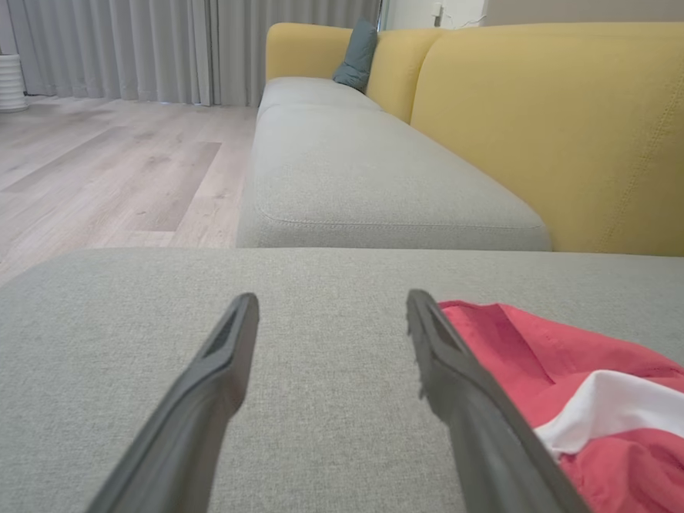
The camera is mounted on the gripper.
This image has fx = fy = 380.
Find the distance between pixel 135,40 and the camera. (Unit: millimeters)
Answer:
3135
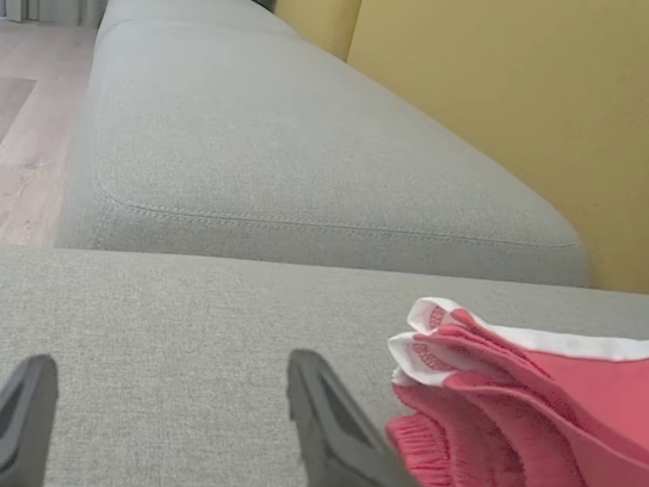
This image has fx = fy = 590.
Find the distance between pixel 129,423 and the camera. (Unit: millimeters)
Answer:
222
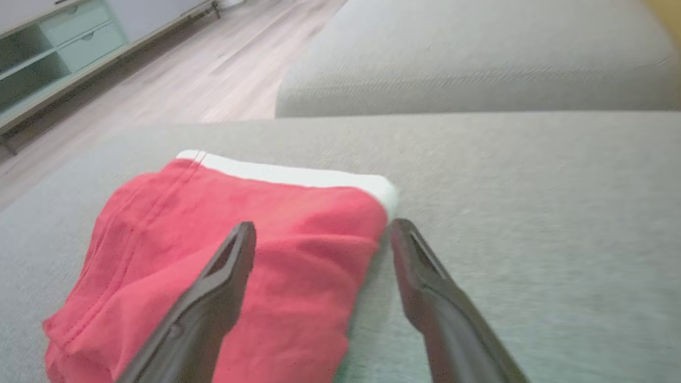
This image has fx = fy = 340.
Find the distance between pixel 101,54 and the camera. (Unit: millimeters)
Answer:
1946
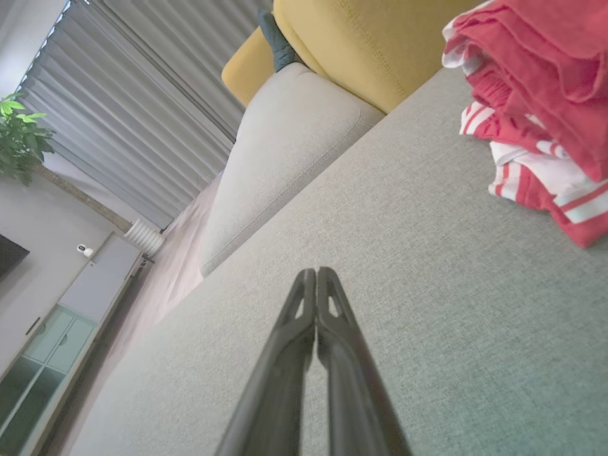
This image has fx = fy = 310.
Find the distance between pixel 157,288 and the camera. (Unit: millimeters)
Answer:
2441
